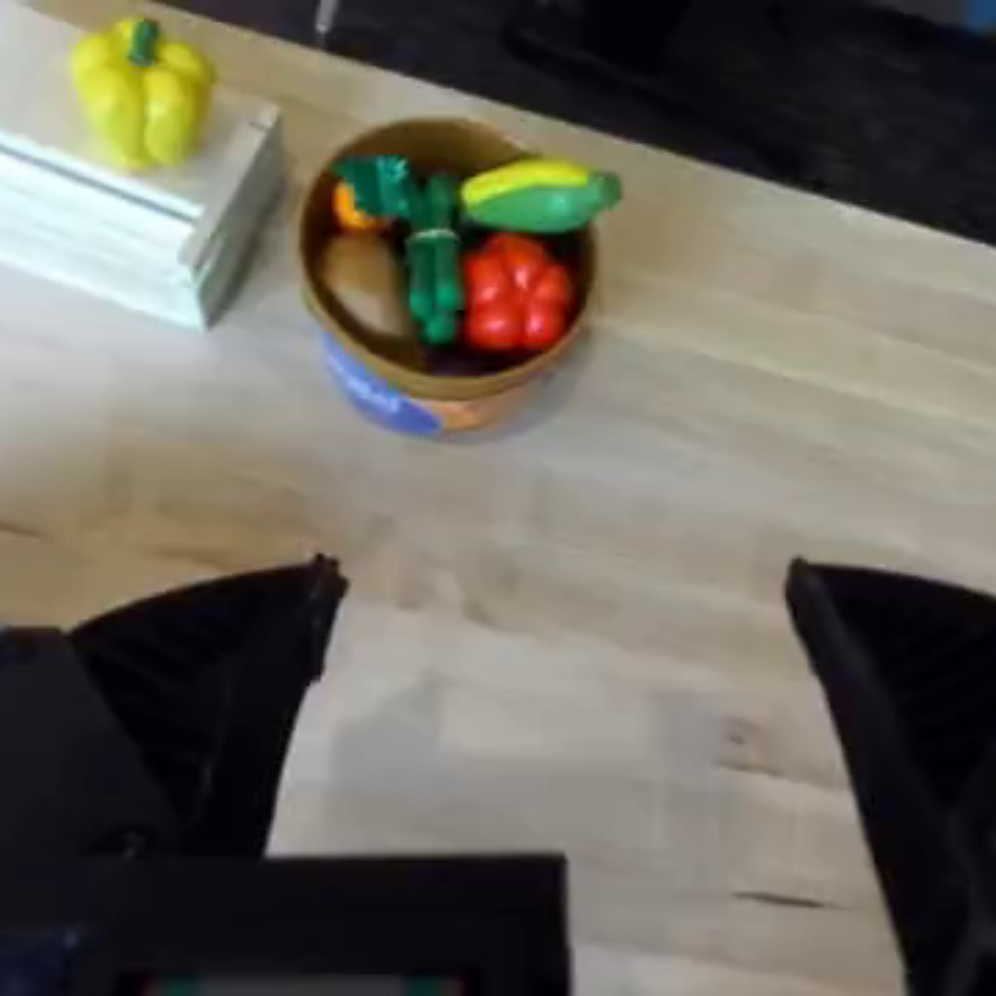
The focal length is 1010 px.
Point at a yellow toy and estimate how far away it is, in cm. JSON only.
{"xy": [139, 73], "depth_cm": 43.5}
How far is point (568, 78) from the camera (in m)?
1.62
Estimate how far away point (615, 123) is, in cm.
160.6
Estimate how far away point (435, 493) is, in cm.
52.2
